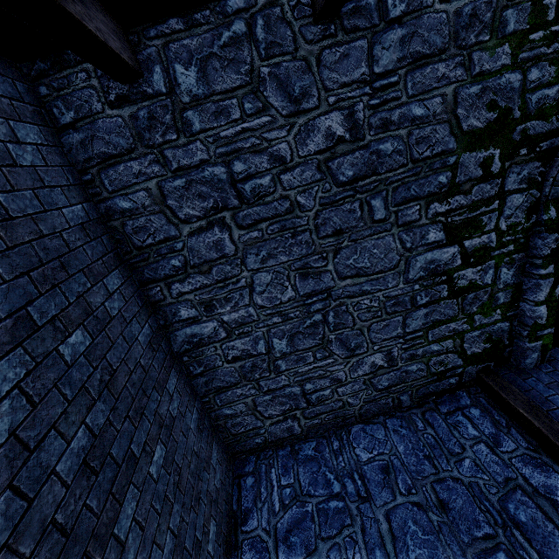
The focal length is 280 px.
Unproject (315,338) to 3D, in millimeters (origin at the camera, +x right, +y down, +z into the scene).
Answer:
(544, 884, 4191)

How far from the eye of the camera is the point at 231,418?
181 inches

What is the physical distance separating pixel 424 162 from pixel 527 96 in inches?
52.2

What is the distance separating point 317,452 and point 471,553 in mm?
2170

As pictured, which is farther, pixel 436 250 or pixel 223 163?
pixel 436 250

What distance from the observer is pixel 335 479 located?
425 centimetres

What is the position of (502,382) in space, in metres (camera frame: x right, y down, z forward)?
(3.59, 1.65, 4.50)

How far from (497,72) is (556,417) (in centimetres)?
451

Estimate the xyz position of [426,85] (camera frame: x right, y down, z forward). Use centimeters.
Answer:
(163, -215, 310)

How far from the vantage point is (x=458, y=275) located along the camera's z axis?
4.06 meters

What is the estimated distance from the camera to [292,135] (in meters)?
3.14

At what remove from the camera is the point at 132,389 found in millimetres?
2811

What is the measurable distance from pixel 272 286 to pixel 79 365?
2.25 meters

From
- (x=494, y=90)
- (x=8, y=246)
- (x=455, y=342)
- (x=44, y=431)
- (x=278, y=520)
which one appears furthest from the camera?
(x=455, y=342)

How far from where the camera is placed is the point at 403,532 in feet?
11.4

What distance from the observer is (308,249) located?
3658 millimetres

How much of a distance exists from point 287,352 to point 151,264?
2.28 m

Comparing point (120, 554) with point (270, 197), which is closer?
point (120, 554)

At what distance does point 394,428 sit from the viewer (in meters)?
4.69

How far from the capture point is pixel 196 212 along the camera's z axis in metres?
3.33

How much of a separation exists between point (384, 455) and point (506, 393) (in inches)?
82.7

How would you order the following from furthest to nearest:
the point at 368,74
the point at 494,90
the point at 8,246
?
the point at 494,90 > the point at 368,74 > the point at 8,246

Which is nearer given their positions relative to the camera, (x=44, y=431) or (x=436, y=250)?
(x=44, y=431)
